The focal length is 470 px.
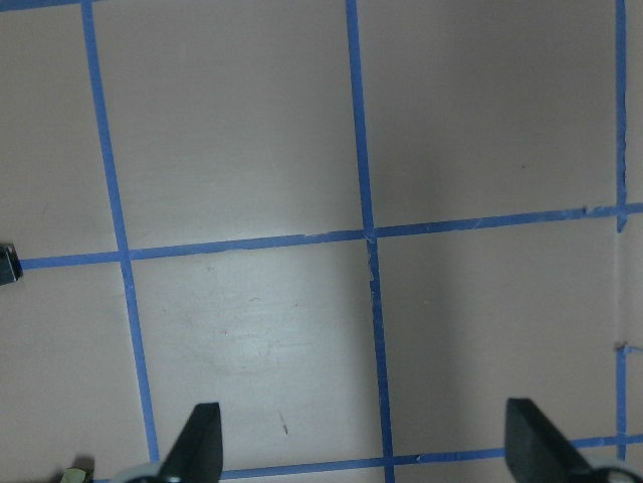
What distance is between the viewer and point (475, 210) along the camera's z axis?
44.9 cm

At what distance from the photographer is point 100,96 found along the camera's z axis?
0.434 meters

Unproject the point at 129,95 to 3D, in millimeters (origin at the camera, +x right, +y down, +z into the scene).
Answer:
(-182, -138, 434)

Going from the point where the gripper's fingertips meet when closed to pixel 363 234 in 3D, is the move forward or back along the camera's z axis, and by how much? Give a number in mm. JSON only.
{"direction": "forward", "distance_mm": 292}

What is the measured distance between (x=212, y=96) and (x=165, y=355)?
0.847ft

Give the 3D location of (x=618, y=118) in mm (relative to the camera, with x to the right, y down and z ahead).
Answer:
(276, -118, 436)

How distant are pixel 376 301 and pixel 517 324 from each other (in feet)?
0.470

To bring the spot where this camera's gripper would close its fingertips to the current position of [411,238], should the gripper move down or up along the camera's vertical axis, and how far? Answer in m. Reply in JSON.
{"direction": "up", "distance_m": 0.062}

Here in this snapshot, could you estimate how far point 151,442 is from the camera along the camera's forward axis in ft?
1.581

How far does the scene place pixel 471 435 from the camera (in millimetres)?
481

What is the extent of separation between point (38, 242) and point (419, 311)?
1.242 feet

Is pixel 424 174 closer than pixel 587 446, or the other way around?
pixel 424 174

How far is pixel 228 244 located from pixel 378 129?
0.180 meters

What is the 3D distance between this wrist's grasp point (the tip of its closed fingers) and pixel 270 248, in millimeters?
305

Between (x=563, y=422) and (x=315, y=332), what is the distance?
0.272 metres

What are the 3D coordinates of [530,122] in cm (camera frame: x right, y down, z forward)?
(19.4, -11.4, 43.7)

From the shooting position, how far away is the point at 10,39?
426mm

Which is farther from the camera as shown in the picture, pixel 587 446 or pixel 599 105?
pixel 587 446

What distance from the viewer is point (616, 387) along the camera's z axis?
1.552 feet

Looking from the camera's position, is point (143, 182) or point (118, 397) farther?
point (118, 397)

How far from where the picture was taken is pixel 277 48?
1.405ft

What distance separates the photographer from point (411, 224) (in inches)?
17.75

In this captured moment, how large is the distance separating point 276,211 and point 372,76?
154 millimetres

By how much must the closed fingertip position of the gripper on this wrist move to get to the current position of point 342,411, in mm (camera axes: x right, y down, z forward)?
(6, 114, 317)

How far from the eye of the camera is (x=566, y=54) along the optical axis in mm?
429
